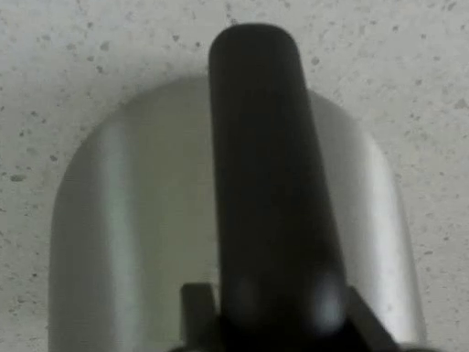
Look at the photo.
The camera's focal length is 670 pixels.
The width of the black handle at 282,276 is 0.026 m.
